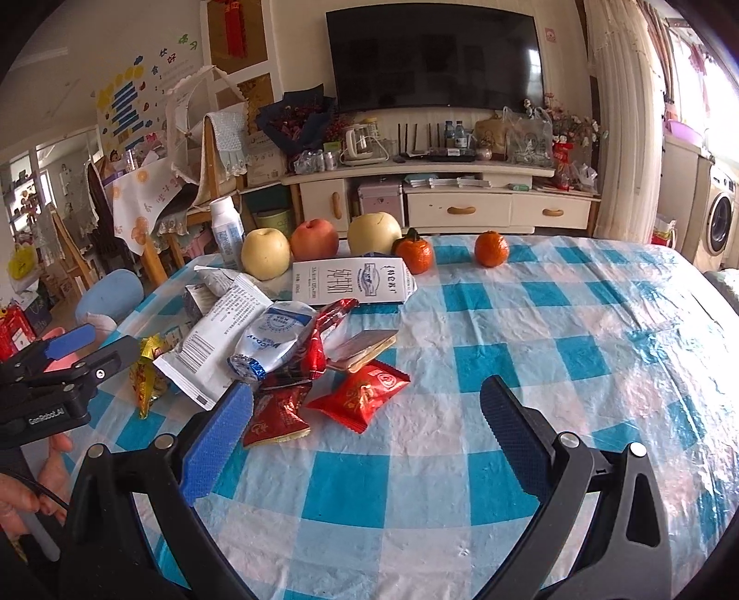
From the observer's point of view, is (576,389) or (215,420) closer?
(215,420)

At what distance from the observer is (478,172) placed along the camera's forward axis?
1.291 m

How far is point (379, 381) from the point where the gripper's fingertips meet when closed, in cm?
9.5

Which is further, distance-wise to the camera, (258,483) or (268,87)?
(268,87)

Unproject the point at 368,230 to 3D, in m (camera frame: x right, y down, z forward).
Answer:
(0.004, -0.098, 0.386)

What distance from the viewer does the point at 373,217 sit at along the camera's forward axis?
386mm

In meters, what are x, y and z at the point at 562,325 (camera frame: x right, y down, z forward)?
(0.222, 0.027, 0.262)

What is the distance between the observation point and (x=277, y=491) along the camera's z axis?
0.163 m

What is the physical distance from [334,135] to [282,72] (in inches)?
22.49

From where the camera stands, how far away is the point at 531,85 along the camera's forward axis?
105.7cm

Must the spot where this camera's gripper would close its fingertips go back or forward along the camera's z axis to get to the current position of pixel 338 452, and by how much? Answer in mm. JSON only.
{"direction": "forward", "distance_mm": 61}

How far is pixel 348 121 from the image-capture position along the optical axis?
139.3 centimetres

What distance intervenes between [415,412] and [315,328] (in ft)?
0.365

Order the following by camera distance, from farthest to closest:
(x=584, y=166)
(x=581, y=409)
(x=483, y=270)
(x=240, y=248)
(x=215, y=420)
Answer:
(x=584, y=166) > (x=240, y=248) > (x=483, y=270) > (x=581, y=409) > (x=215, y=420)

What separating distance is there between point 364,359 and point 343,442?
7.1cm

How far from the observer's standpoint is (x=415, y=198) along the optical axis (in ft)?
4.376

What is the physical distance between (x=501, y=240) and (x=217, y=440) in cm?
39.2

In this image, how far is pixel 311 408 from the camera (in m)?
0.203

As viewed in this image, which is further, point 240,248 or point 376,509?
point 240,248

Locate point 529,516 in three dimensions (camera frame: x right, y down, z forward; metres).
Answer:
(0.108, 0.142, 0.122)

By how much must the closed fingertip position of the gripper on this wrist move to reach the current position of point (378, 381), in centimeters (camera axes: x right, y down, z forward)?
(1.0, 2.8, 9.0)

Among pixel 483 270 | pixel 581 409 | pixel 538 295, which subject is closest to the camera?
pixel 581 409

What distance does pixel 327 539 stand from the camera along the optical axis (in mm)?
133

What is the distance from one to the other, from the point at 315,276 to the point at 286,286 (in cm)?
9.4

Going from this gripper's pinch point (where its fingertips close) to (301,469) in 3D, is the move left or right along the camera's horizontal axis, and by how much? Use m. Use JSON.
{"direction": "left", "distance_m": 0.048}

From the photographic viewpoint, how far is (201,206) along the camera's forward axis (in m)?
1.263

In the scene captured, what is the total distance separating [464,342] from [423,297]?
0.088 meters
